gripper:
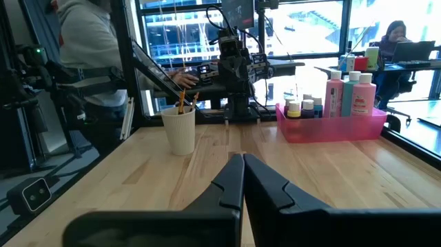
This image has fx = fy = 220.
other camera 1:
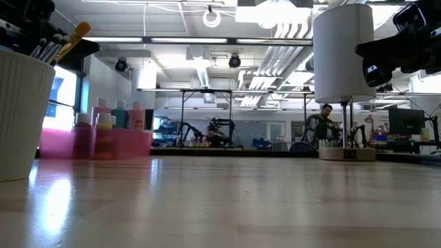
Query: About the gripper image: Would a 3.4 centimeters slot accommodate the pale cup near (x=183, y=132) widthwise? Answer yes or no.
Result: No
